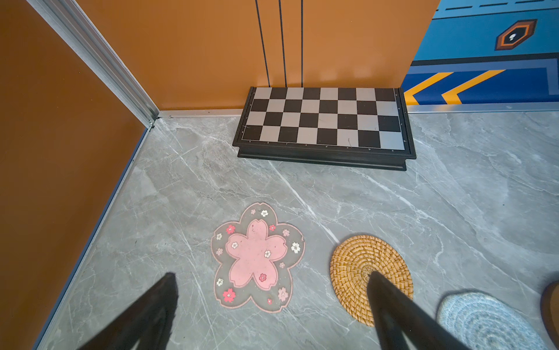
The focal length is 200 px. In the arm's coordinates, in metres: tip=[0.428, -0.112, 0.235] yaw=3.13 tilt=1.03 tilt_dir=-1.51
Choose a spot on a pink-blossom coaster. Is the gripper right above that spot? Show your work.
Pink-blossom coaster: pixel (257, 246)
Spot straight below the gripper: (287, 297)
Error right in the image ≈ -0.046 m
Error up in the image ≈ 0.068 m
Image right, in the arm's axes = (cos(yaw), sin(yaw)) = (cos(3.13), sin(3.13)) = (-1.000, 0.012)
Image up, in the arm's axes = (-sin(yaw), cos(yaw)) = (-0.012, -1.000)
Move = error right · image right + error up · image up = -0.046 · (-1.000, 0.012) + 0.068 · (-0.012, -1.000) = (0.045, -0.069) m
Target = tip + move = (0.428, -0.112) + (0.045, -0.069) = (0.473, -0.181) m
Distance to move = √(0.045² + (-0.069)²) = 0.082 m
Lined up (within 0.02 m)? 0.082 ≥ 0.02, so no
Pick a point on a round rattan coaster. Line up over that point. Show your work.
Round rattan coaster: pixel (364, 254)
Spot straight below the gripper: (287, 297)
Error right in the image ≈ 0.115 m
Error up in the image ≈ 0.049 m
Image right, in the arm's axes = (cos(yaw), sin(yaw)) = (cos(3.13), sin(3.13)) = (-1.000, 0.012)
Image up, in the arm's axes = (-sin(yaw), cos(yaw)) = (-0.012, -1.000)
Move = error right · image right + error up · image up = 0.115 · (-1.000, 0.012) + 0.049 · (-0.012, -1.000) = (-0.116, -0.048) m
Target = tip + move = (0.428, -0.112) + (-0.116, -0.048) = (0.312, -0.160) m
Distance to move = √((-0.116)² + (-0.048)²) = 0.126 m
Lined up already (within 0.02 m)? 0.126 ≥ 0.02, so no
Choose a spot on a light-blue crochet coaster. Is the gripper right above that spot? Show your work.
Light-blue crochet coaster: pixel (482, 322)
Spot straight below the gripper: (287, 297)
Error right in the image ≈ 0.236 m
Error up in the image ≈ -0.026 m
Image right, in the arm's axes = (cos(yaw), sin(yaw)) = (cos(3.13), sin(3.13)) = (-1.000, 0.012)
Image up, in the arm's axes = (-sin(yaw), cos(yaw)) = (-0.012, -1.000)
Move = error right · image right + error up · image up = 0.236 · (-1.000, 0.012) + (-0.026) · (-0.012, -1.000) = (-0.236, 0.029) m
Target = tip + move = (0.428, -0.112) + (-0.236, 0.029) = (0.192, -0.083) m
Distance to move = √((-0.236)² + 0.029²) = 0.238 m
Lined up (within 0.02 m)? 0.238 ≥ 0.02, so no
